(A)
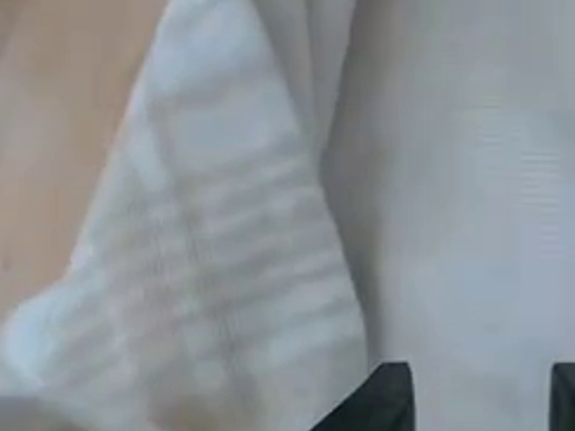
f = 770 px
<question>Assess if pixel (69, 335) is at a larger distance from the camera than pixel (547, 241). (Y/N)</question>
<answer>Y.</answer>
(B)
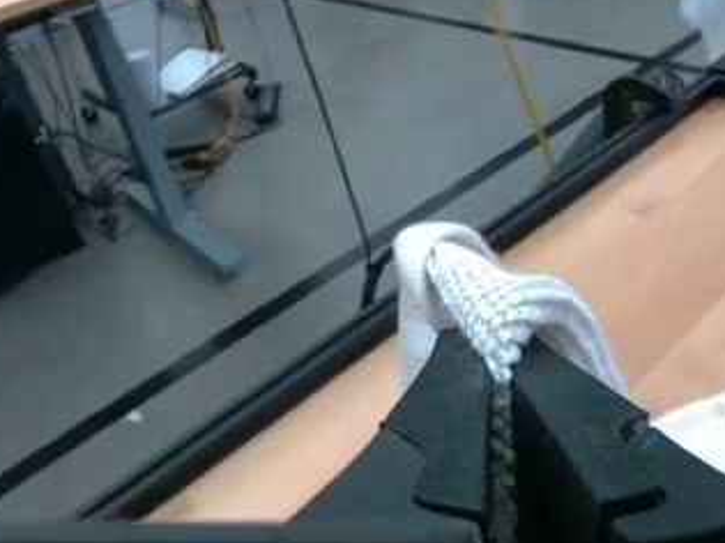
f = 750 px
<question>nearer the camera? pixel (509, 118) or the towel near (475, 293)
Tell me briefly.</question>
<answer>The towel near (475, 293).</answer>
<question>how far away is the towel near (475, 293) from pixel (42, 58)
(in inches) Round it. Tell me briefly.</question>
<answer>roughly 119 inches</answer>
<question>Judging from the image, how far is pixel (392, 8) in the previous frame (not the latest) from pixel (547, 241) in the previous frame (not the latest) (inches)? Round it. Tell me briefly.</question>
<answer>That's roughly 4 inches.</answer>
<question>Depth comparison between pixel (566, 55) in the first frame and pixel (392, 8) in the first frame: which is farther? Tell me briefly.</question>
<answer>I think pixel (392, 8) in the first frame.</answer>
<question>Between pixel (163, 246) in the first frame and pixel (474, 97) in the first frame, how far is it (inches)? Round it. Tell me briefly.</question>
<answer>I get 3 inches.</answer>
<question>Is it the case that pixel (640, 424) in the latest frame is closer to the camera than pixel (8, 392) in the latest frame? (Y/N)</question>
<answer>Y.</answer>
